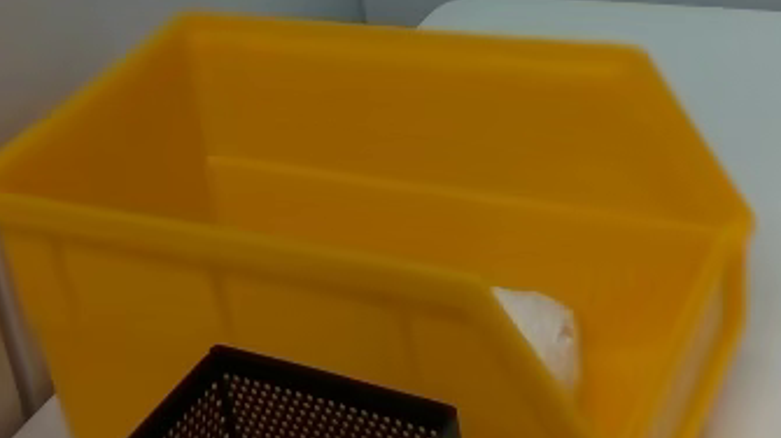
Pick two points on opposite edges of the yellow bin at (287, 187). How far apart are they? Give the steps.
Real size: about 23.8 cm
Edges: (10, 266), (740, 327)
Size in the image = sqrt((740 - 10)^2 + (327 - 266)^2) = 733 px
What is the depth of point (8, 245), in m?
0.461
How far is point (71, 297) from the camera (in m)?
0.458
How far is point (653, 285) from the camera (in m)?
0.483
